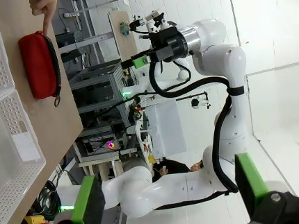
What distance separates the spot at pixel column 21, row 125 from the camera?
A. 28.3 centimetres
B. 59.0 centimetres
B
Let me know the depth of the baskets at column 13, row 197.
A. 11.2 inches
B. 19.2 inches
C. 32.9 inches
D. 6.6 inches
B
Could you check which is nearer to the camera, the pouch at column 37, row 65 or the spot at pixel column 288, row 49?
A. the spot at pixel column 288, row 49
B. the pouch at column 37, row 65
B
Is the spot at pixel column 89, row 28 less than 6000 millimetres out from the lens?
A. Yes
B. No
A
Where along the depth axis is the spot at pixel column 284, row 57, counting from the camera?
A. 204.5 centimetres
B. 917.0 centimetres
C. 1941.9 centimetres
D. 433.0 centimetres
D
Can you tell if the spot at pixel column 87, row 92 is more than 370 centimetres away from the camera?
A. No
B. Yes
A
